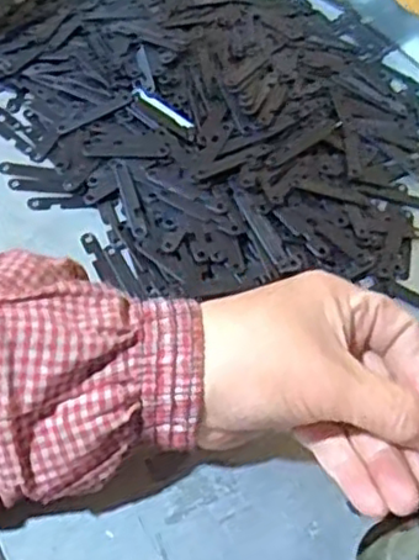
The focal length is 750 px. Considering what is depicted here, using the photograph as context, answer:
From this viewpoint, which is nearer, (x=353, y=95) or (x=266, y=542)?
(x=266, y=542)

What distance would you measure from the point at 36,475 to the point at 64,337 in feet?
0.188

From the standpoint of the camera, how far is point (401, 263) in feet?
1.484

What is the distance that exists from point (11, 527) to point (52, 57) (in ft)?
0.984

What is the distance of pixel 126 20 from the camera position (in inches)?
20.28

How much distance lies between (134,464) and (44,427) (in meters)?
0.076

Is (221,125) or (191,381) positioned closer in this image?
(191,381)

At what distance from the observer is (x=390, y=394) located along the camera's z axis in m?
0.308

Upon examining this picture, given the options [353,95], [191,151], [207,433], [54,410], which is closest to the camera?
[54,410]

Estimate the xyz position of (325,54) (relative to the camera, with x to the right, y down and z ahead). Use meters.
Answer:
(0.084, -0.162, 0.536)

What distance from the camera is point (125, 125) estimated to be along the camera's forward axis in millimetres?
461

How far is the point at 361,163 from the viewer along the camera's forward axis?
484mm

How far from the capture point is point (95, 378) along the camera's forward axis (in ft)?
0.970

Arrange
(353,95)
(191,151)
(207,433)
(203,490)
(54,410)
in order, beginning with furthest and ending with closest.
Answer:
(353,95) → (191,151) → (203,490) → (207,433) → (54,410)

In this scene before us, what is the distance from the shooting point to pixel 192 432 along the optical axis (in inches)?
12.50

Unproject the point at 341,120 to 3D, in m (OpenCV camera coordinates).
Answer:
(0.086, -0.105, 0.493)

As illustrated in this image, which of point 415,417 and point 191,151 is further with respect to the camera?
point 191,151

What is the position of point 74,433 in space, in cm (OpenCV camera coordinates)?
(-5.2, 5.7, 29.5)

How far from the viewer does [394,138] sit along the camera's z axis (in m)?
0.507

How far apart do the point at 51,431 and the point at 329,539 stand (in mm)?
140

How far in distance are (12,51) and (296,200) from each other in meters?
0.220

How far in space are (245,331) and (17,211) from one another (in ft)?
0.599

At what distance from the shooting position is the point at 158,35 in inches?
19.79
